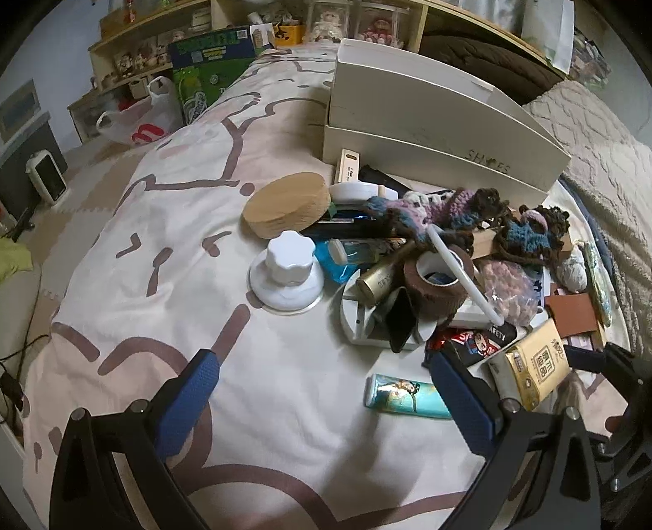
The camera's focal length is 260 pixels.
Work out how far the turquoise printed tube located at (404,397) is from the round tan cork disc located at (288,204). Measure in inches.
5.6 in.
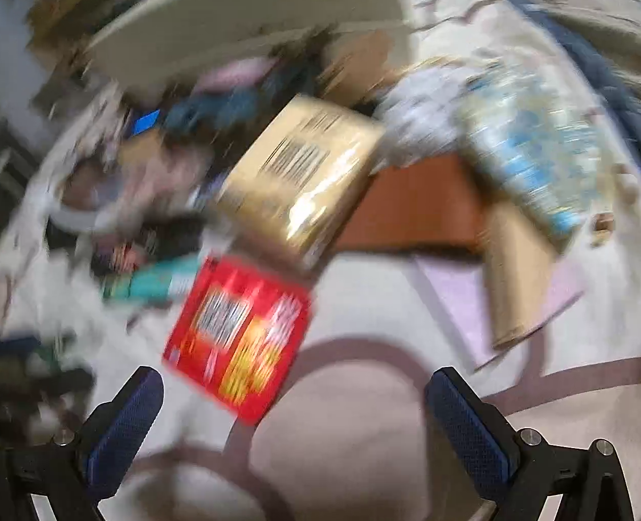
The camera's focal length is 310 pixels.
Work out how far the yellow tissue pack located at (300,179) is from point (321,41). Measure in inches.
3.9 in.
